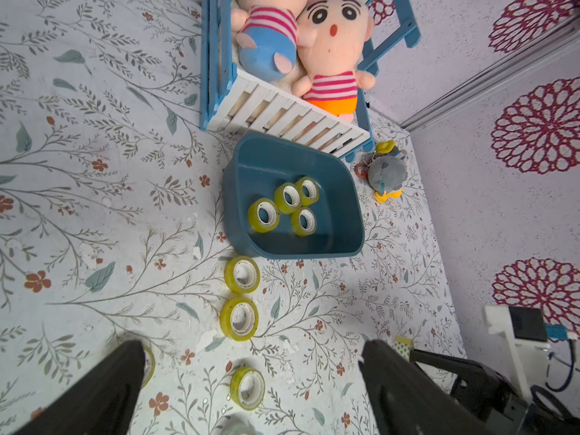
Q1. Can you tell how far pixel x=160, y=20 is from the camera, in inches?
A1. 14.0 inches.

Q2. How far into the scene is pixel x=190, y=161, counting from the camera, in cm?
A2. 33.6 centimeters.

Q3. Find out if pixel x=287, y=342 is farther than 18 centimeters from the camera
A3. Yes.

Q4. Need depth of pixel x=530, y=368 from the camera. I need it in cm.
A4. 28.9 centimeters.

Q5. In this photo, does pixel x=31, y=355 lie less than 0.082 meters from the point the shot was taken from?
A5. No.

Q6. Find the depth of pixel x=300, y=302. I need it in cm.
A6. 39.8 centimeters.

